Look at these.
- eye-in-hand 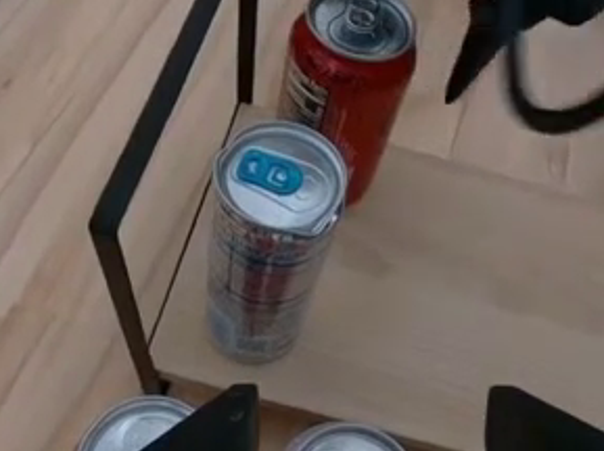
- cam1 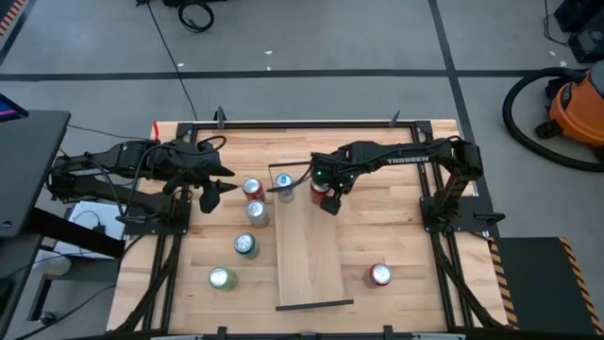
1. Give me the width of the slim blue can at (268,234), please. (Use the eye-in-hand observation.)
~0.047 m
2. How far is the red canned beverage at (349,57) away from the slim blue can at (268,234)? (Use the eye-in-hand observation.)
~0.107 m
